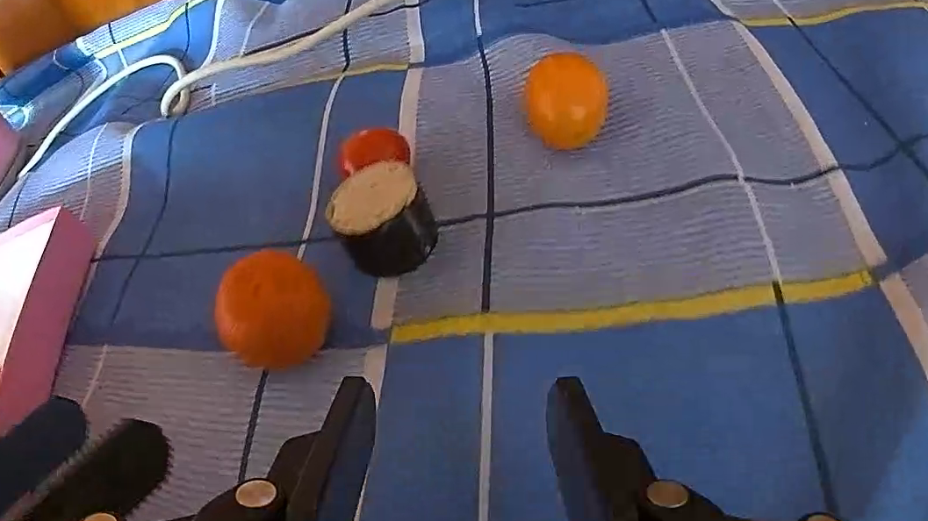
Distance of the pink-rimmed white tray at pixel (x=32, y=310) from the lens, in centimetres?
Answer: 18.4
Edge to edge, how wide is the smaller orange at pixel (x=564, y=98), in centimetres?
Answer: 3.3
Camera-to-smaller orange at pixel (x=564, y=98) range, in centimetres?
Answer: 19.0
Distance of the red tomato at pixel (x=374, y=151) from the lens, in centimetres?
Answer: 20.1
Work out how far the pink-rimmed white tray at pixel (x=32, y=310) is from the smaller orange at pixel (x=564, y=98). (Unit: centimetres)
Answer: 24.2
